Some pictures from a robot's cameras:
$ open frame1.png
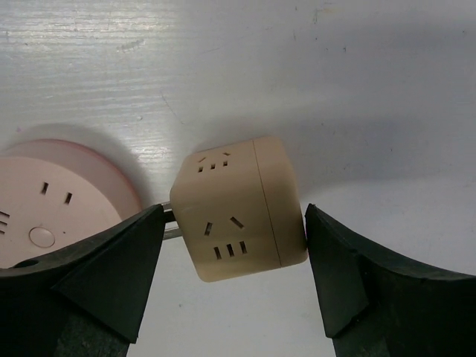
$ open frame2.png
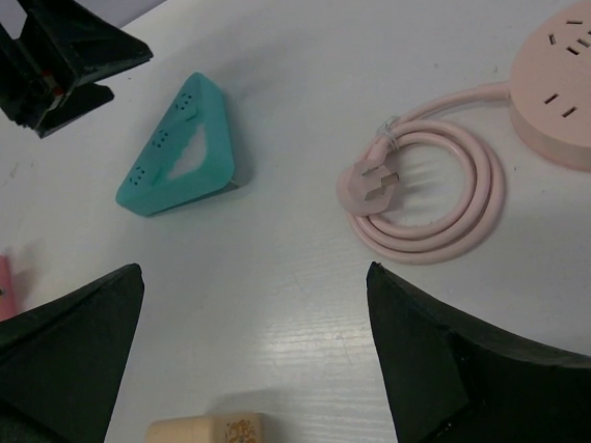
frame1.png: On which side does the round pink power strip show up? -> Left.
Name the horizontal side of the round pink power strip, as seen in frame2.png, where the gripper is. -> Left.
